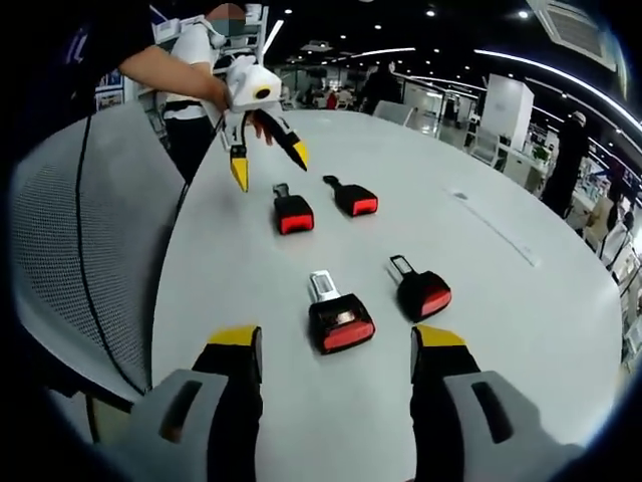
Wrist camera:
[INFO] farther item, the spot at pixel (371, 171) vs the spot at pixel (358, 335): the spot at pixel (371, 171)
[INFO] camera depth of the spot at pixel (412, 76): 419.4 centimetres
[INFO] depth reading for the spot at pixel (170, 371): 12.7 centimetres
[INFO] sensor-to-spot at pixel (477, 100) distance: 324.3 centimetres
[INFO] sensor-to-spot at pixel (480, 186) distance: 54.9 centimetres
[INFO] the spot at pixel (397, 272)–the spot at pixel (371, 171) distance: 32.7 centimetres
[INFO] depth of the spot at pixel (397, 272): 25.2 centimetres
